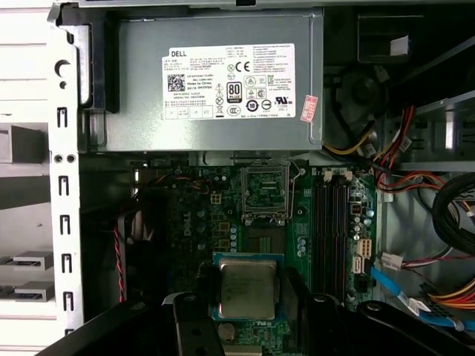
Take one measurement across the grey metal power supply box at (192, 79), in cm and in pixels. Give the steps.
Real span ≈ 11.9 cm
Endpoints: (120, 80), (322, 79)
Span in the image = √((322 - 120)² + (80 - 79)²) = 202 px
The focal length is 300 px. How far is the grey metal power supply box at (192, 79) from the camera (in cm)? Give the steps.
Distance = focal length · real span / span in the image = 300 · 11.9 / 202 = 17.7 cm
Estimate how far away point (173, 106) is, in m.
0.174
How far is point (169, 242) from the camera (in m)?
0.323
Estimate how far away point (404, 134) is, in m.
0.265
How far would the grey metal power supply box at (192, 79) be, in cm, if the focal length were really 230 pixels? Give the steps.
Distance = focal length · real span / span in the image = 230 · 11.9 / 202 = 13.5 cm
